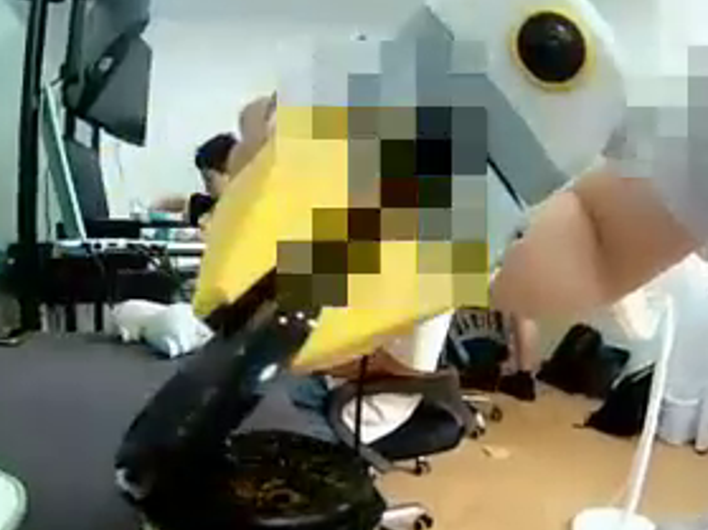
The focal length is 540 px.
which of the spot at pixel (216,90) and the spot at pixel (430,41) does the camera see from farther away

The spot at pixel (216,90) is the more distant one.

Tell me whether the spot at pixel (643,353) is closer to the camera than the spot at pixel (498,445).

No.

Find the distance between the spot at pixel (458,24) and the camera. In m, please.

The camera is 0.15 meters from the spot at pixel (458,24).

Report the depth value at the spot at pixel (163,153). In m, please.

Around 2.84 meters.

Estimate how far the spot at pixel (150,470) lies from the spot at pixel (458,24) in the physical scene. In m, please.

Estimated: 0.15 meters.

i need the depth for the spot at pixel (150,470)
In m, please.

It's roughly 0.07 meters from the lens.

